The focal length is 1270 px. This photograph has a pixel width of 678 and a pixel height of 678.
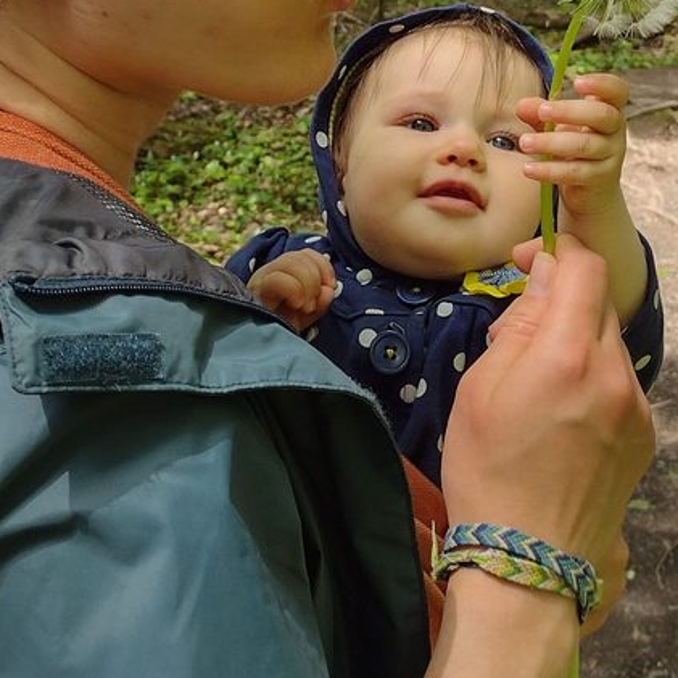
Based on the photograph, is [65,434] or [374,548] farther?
[374,548]

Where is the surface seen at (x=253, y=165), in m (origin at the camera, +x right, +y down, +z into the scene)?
(-0.59, -1.20, 8.74)

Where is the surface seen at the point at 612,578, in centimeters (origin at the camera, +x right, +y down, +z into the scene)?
(30, 26, 138)

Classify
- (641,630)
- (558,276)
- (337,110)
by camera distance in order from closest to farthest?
(558,276)
(337,110)
(641,630)

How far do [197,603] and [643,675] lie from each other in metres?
3.62

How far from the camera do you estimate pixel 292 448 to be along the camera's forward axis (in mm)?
1069

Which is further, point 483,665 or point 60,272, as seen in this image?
point 483,665

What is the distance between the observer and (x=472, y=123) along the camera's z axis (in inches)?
83.1

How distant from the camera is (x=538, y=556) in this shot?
118 centimetres

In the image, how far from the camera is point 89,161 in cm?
130

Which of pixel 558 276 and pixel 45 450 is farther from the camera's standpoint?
pixel 558 276

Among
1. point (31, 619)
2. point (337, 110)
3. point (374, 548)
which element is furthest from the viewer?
point (337, 110)

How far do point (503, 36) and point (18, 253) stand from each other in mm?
1386

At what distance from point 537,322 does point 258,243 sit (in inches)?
43.8

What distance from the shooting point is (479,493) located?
1212 millimetres

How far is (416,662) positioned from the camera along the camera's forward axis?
3.81ft

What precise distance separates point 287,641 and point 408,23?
1509 millimetres

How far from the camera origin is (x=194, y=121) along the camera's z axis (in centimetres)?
962

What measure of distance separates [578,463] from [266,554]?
38cm

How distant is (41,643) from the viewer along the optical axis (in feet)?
2.96

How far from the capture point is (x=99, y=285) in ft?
3.17

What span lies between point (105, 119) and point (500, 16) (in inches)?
40.1

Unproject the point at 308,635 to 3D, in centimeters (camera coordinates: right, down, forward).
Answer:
(-2, 22, 98)
